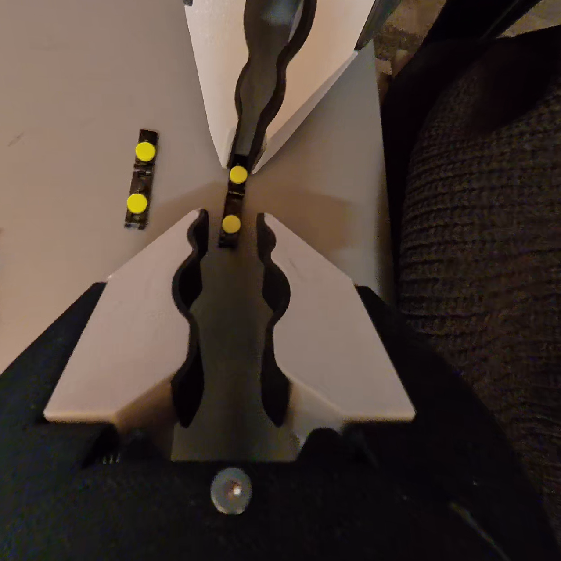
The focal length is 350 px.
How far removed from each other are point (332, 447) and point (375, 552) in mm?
15

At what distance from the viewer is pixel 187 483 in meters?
0.052

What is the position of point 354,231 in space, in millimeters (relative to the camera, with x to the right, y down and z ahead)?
(36, -27, 183)

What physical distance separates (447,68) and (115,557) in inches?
10.98

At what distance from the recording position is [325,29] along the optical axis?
0.390 feet

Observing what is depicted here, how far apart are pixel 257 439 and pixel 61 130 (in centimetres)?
15.4

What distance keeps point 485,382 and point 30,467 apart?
15.3cm

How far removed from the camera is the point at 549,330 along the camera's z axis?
0.140 meters

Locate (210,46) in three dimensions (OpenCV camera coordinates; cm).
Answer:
(-2.6, -8.5, 11.8)

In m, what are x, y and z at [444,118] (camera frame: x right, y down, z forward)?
(0.077, -0.079, 0.175)

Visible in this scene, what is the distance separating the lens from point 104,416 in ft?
0.204

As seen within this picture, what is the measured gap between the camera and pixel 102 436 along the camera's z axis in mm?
60

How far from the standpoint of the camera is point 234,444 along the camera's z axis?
147mm

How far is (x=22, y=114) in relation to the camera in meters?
0.131

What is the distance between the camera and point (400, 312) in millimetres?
176

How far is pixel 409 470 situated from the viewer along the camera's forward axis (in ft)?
0.204
